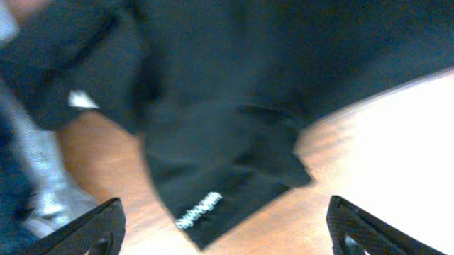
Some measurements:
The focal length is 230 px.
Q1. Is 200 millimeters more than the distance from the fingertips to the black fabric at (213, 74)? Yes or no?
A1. Yes.

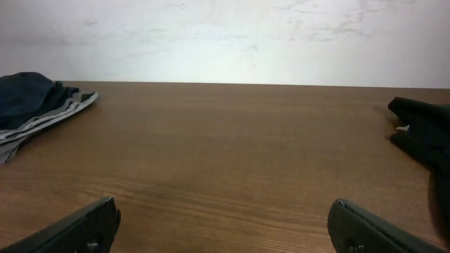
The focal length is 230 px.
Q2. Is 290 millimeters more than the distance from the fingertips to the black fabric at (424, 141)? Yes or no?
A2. No.

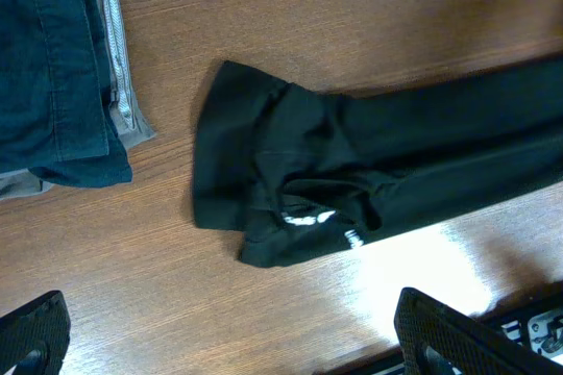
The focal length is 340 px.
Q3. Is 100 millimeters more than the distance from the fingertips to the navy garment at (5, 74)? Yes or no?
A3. No.

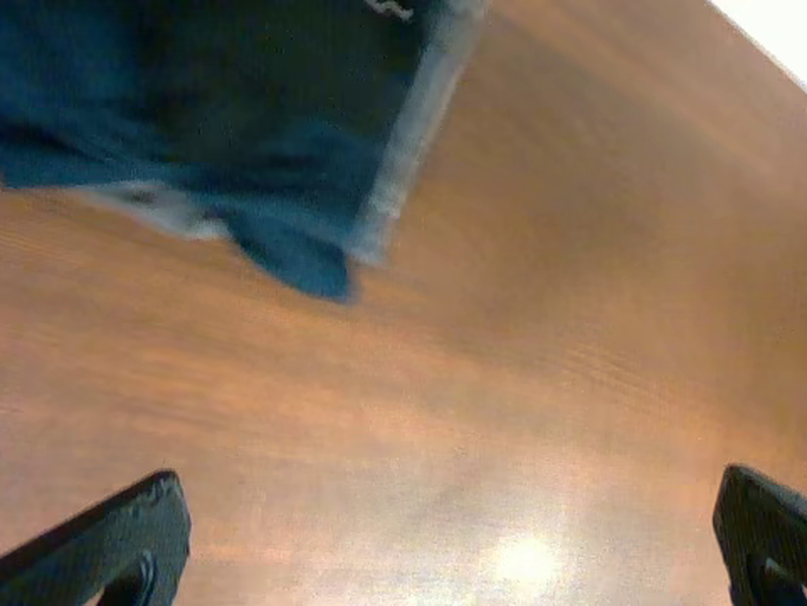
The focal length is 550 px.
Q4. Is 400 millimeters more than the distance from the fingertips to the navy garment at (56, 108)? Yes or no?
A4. Yes.

